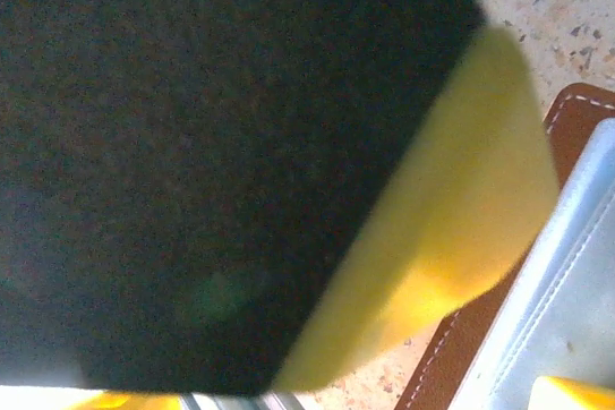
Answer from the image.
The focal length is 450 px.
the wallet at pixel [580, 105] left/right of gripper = right
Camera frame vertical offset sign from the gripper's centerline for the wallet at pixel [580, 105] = up
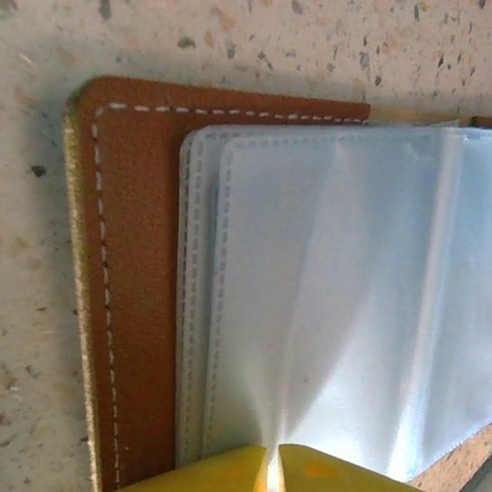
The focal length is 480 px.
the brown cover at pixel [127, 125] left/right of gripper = left
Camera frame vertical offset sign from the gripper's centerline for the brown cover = up
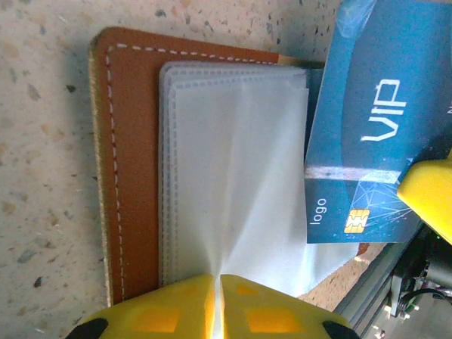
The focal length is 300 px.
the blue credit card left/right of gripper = right
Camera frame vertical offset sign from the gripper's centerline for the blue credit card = up
